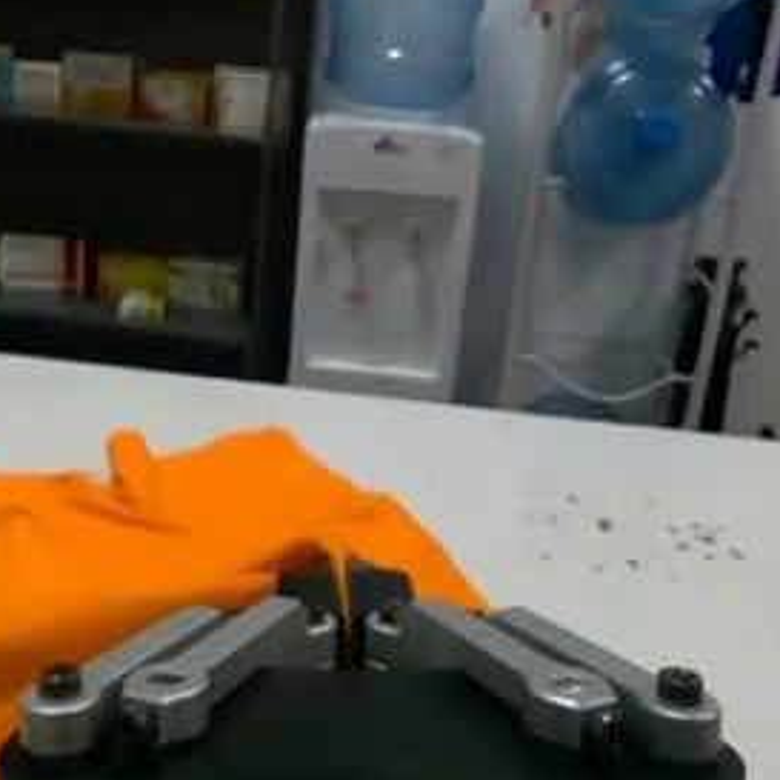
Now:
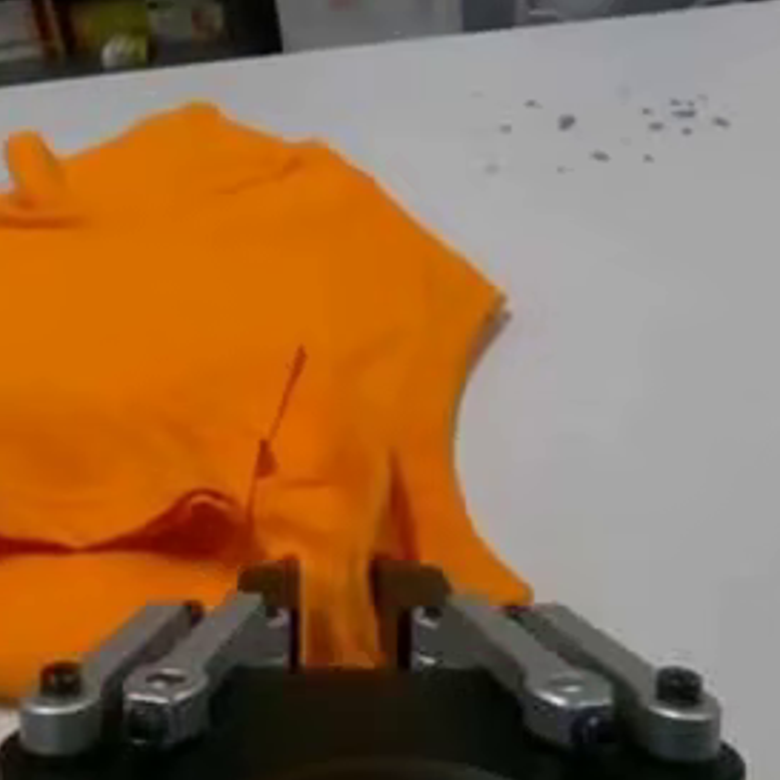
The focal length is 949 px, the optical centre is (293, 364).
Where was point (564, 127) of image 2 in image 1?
[603, 529]
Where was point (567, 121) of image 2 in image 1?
[605, 524]
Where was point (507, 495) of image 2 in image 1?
out of view
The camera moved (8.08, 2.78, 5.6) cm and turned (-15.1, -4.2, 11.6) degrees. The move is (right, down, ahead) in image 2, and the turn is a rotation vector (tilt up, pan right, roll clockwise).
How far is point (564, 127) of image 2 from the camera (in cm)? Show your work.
Match in image 1: (603, 529)
Lens distortion: small
Corrected for the turn = (603, 529) rotated by (15.1, 4.2, -11.6) degrees = (683, 205)
Parallax in x = 683 - 564 = 119 px
Pixels from centre = 683 - 293 = 390 px
Depth = (focal length * move right - pixels from centre * move ahead) / parallax = (949 * 8.08 - 390 * 5.6) / 119 = (7667.92 - 2184) / 119 = 5483.92 / 119 = 46.1 cm
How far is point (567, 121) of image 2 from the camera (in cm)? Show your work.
Match in image 1: (605, 524)
Lens distortion: small
Corrected for the turn = (605, 524) rotated by (15.1, 4.2, -11.6) degrees = (685, 200)
Parallax in x = 685 - 567 = 118 px
Pixels from centre = 685 - 293 = 392 px
Depth = (focal length * move right - pixels from centre * move ahead) / parallax = (949 * 8.08 - 392 * 5.6) / 118 = (7667.92 - 2195.2) / 118 = 5472.72 / 118 = 46.4 cm
